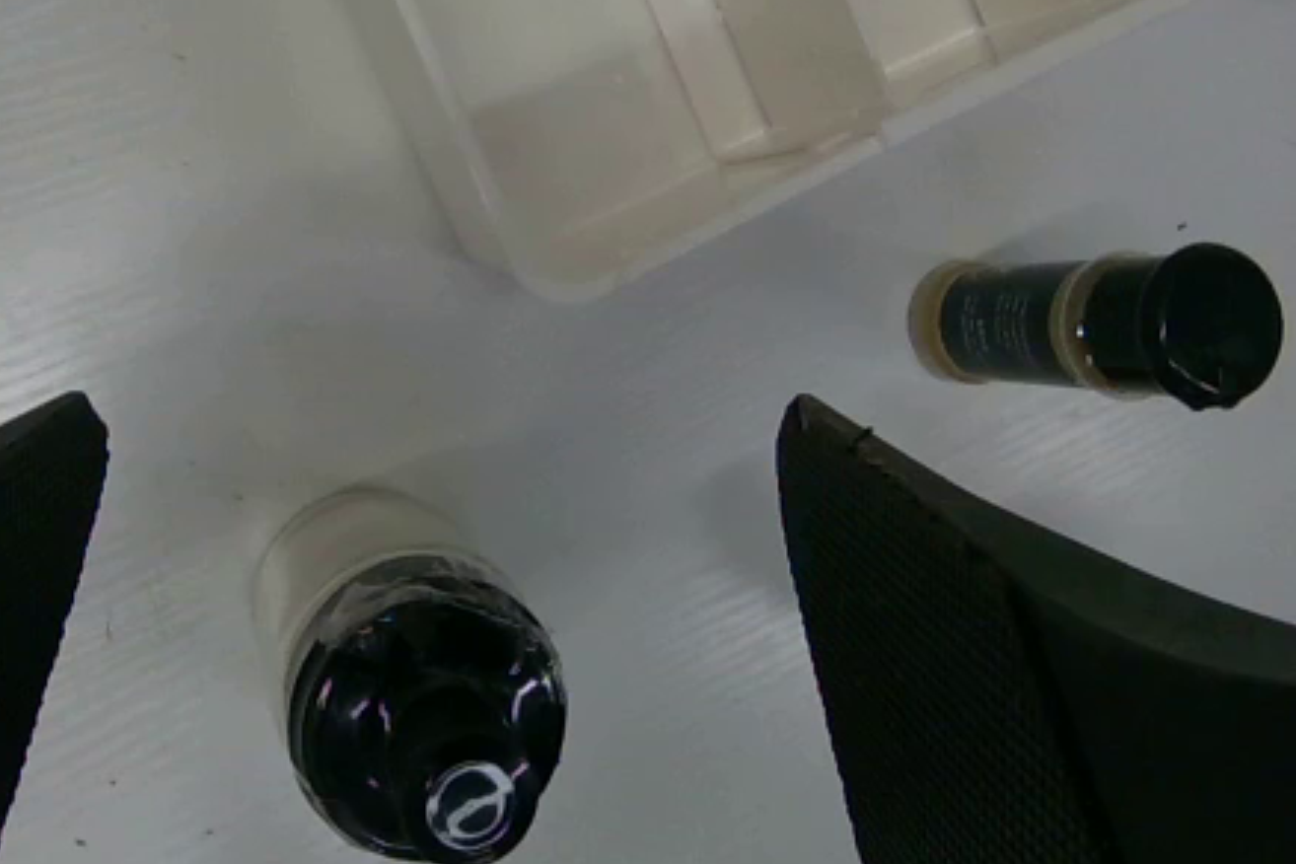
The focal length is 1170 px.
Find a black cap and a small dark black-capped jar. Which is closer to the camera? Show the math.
Black cap: at (430, 714), depth: about 21.8 cm
Small dark black-capped jar: at (1185, 324), depth: about 28.3 cm
Comparison: 21.8 < 28.3
Closer: black cap
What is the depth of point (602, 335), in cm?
35.7
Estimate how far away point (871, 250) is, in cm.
37.9
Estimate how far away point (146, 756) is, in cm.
32.3
